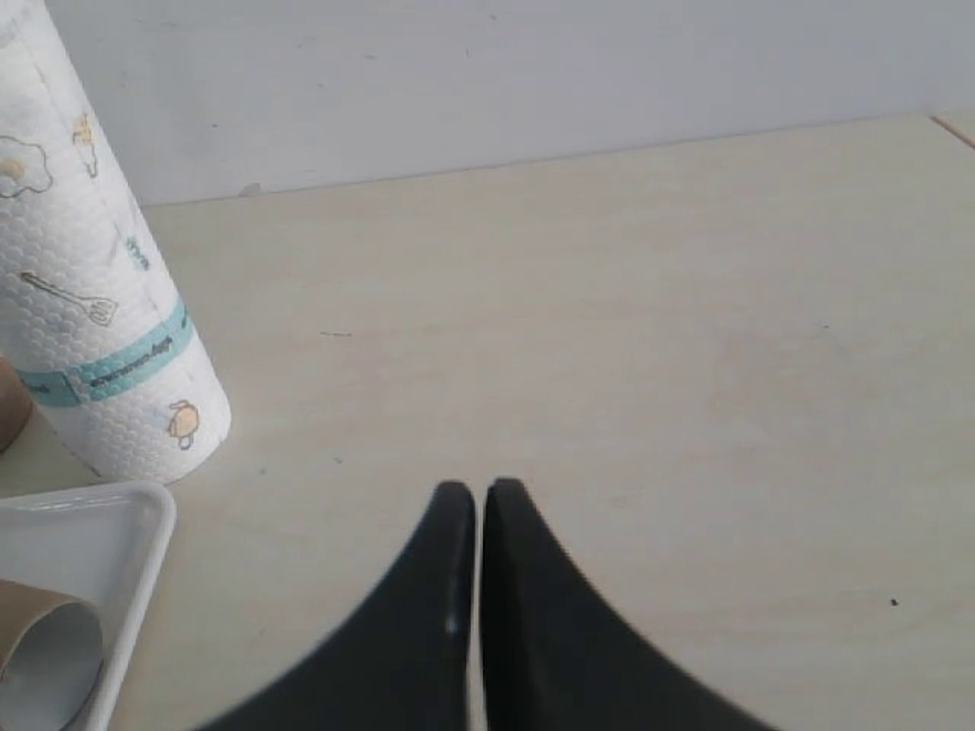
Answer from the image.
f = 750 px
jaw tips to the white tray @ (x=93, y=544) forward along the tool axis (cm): 21.0
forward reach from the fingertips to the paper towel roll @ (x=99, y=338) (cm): 21.9
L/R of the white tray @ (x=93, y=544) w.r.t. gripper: left
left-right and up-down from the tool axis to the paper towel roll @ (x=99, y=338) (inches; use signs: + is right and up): (-6.7, -1.9)
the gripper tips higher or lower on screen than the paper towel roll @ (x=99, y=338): lower
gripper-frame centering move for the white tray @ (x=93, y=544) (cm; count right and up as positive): (-18.7, -15.3)
